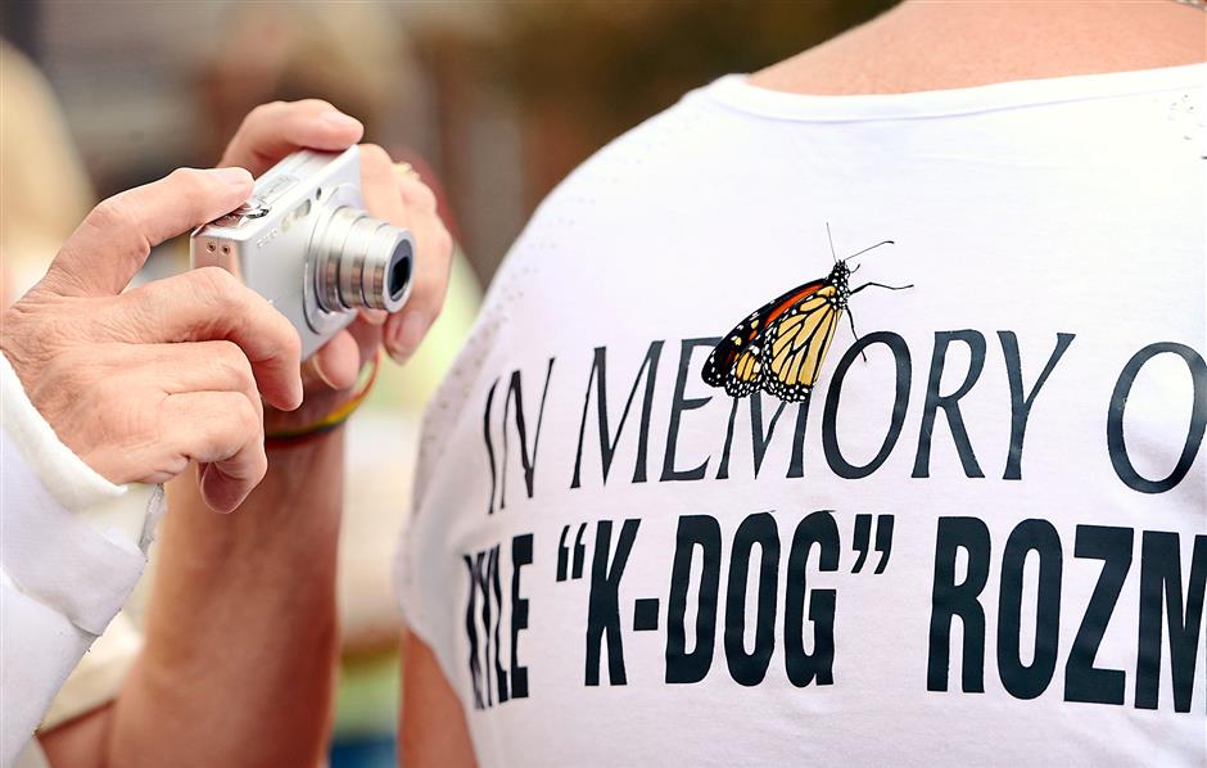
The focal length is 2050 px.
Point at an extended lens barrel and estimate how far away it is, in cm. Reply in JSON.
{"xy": [362, 262], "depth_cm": 74.7}
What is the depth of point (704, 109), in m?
0.818
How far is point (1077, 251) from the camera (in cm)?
71.4
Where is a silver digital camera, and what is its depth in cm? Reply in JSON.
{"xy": [312, 247], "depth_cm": 74.1}
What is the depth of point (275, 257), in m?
0.717
